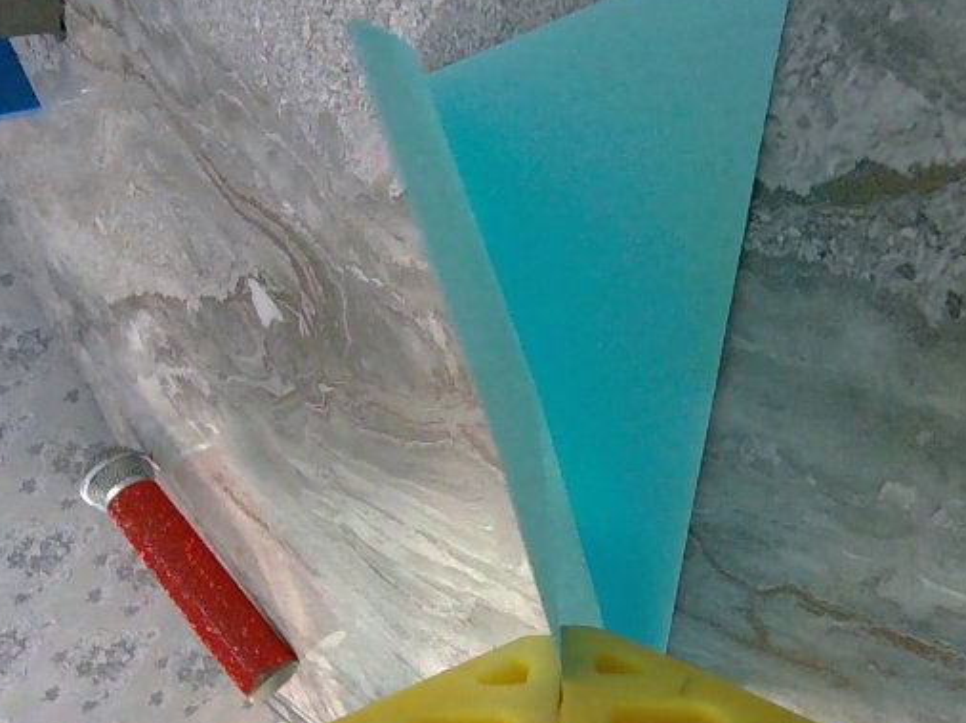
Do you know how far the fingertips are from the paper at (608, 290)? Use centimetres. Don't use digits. six centimetres
